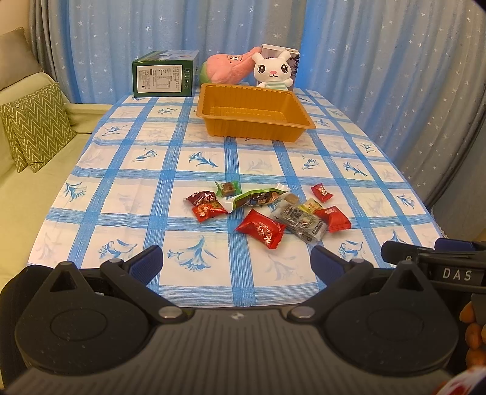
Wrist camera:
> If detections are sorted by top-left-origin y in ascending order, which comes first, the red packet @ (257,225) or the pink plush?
The pink plush.
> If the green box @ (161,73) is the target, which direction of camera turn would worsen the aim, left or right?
Right.
